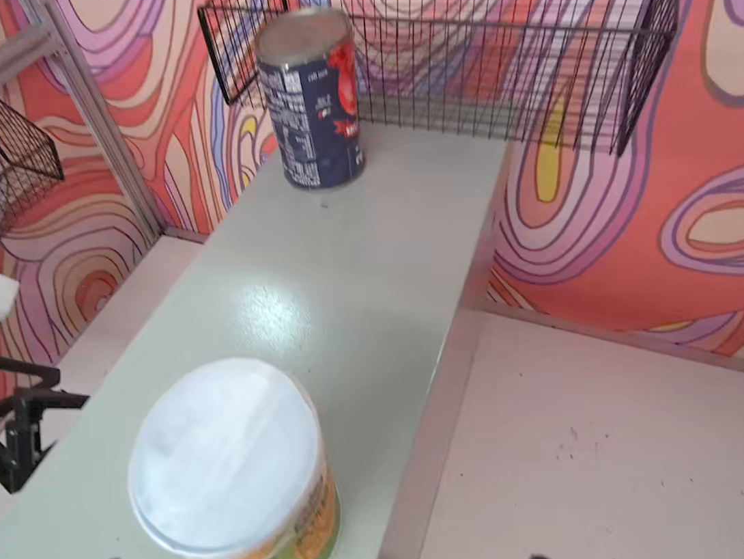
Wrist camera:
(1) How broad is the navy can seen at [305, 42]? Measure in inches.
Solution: 3 in
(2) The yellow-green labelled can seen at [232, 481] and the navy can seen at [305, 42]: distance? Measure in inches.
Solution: 11 in
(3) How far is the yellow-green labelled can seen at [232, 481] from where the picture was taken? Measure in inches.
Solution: 7 in
